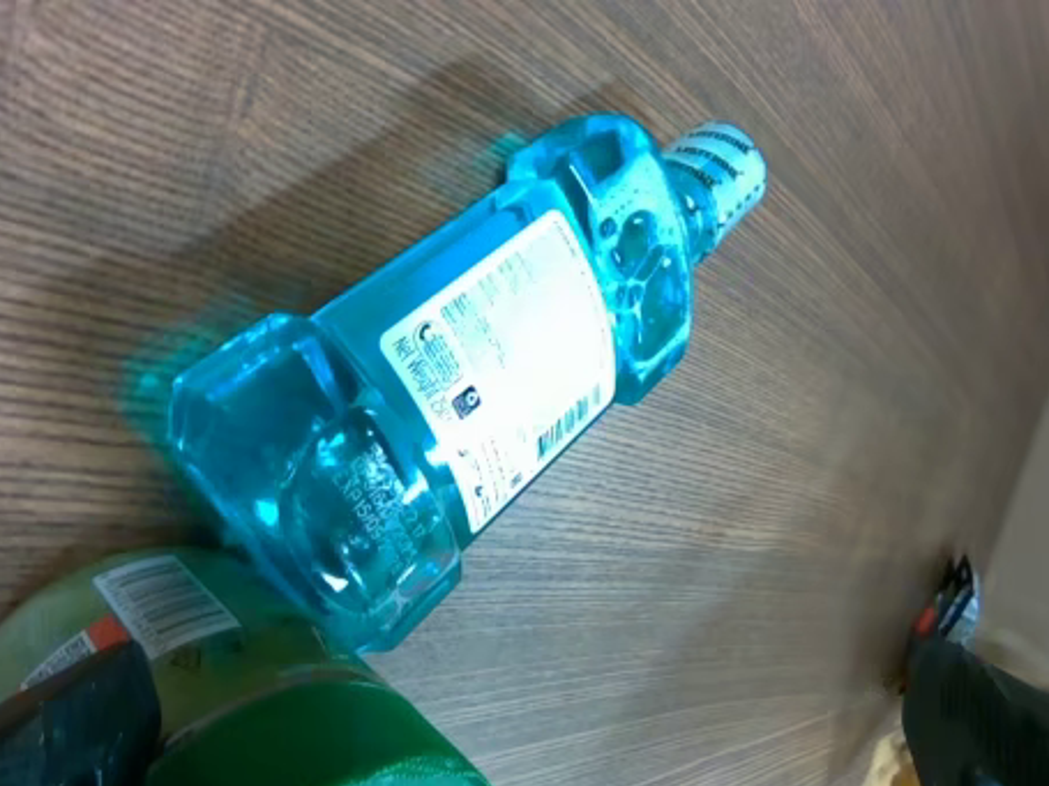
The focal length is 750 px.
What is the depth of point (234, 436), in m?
0.134
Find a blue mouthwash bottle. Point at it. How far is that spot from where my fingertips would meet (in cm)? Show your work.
Where the fingertips would meet: pixel (527, 680), depth ≈ 9.5 cm
Blue mouthwash bottle: pixel (376, 416), depth ≈ 14.7 cm
Forward = object depth - fingertip depth = 14.7 - 9.5 = 5.2 cm
Right of the fingertips ≈ -3.0 cm
Down from the fingertips ≈ -3.4 cm
Straight-line distance = sqrt(forward^2 + right^2 + down^2) = sqrt(5.2^2 + (-3.0)^2 + (-3.4)^2) = 6.9 cm
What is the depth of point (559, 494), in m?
0.249
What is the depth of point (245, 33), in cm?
14.3
